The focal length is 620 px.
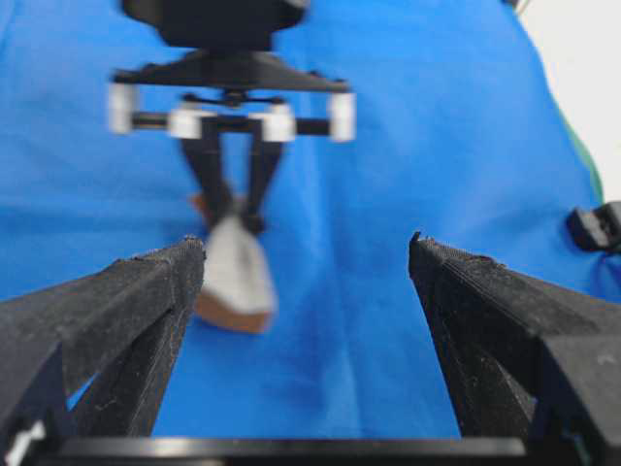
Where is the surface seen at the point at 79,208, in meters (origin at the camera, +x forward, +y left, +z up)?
(0.439, 0.157, 0.015)

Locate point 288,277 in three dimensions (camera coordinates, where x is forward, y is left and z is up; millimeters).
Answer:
(422, 7, -33)

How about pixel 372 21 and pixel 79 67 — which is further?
pixel 372 21

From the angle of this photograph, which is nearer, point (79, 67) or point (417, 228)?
point (417, 228)

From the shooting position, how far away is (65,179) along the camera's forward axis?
1.485ft

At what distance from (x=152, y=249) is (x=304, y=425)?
159 millimetres

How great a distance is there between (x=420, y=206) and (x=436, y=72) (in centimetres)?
16.9

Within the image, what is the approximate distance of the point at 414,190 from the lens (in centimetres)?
48.2

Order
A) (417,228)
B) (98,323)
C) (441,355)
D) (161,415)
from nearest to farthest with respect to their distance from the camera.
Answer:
(98,323), (441,355), (161,415), (417,228)

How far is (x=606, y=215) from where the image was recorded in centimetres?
47.7

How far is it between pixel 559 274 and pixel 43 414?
42.6 cm

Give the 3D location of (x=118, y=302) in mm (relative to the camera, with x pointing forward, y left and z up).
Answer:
(111, 33, -13)

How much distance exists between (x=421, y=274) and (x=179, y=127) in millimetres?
189

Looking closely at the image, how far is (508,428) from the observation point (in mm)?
122

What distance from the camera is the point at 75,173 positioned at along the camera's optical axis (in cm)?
45.7

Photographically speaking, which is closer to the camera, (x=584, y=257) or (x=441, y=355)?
(x=441, y=355)

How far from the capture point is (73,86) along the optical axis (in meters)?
0.509

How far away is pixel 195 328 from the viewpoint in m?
0.392

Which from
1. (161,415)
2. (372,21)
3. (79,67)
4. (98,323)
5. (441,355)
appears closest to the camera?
(98,323)

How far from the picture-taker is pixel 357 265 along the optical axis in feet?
1.422

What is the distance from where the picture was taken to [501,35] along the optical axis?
62.8cm

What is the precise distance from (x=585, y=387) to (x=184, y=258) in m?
0.092

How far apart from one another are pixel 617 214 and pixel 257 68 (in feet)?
1.056
